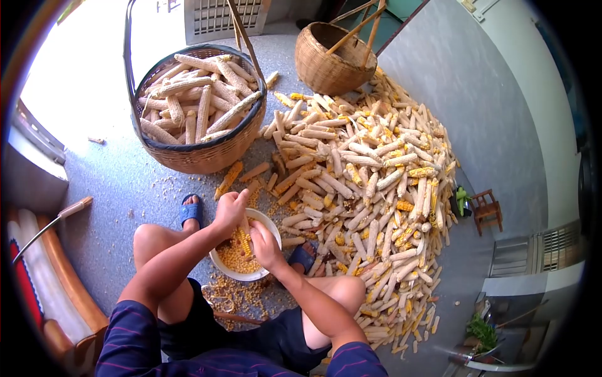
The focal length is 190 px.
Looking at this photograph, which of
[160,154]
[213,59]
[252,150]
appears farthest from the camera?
[252,150]

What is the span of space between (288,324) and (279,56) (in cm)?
156.3

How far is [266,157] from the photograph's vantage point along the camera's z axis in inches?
38.30

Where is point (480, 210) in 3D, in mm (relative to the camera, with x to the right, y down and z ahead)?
(2516, 281, 1782)

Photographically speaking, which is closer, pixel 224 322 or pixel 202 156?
pixel 202 156

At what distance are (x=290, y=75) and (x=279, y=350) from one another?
1.46m

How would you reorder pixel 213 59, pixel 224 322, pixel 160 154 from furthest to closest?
pixel 224 322 > pixel 213 59 > pixel 160 154

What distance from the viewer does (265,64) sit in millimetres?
1129

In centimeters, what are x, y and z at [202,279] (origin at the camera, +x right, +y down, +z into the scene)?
(-44.1, 40.4, 72.8)

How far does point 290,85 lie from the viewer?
3.794 feet

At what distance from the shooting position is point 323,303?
1.197ft

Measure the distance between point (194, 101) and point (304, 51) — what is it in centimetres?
69.3

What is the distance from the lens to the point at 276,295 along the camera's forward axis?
0.81 metres

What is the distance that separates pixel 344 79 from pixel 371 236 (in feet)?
2.81

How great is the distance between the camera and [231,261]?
0.67m

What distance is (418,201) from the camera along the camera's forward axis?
770 millimetres

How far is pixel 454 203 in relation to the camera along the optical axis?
146.2cm

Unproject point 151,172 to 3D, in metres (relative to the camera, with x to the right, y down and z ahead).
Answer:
(-0.753, -0.092, 0.764)

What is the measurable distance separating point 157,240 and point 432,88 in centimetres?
219.8

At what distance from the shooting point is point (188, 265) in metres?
0.33

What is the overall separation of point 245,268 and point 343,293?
1.319 feet

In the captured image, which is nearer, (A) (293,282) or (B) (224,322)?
(A) (293,282)

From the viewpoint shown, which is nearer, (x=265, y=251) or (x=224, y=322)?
(x=265, y=251)
